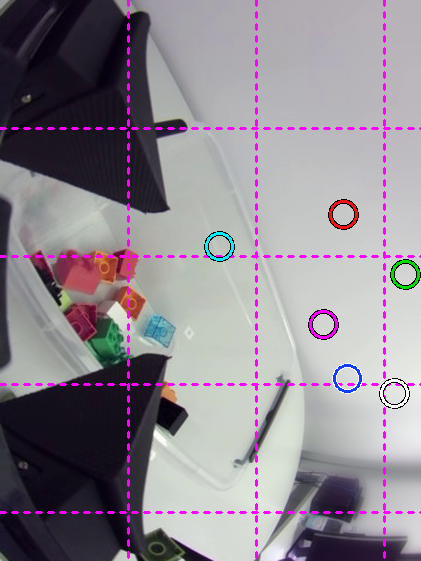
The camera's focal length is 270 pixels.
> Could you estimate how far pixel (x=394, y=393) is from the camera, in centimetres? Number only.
65
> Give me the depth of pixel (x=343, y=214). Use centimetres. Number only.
45
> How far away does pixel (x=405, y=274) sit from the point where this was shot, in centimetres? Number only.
44
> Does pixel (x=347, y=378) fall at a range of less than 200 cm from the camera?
Yes.
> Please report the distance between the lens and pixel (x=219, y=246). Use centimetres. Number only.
26
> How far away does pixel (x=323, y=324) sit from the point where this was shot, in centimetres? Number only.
64
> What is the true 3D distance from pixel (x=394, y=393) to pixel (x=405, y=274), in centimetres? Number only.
48
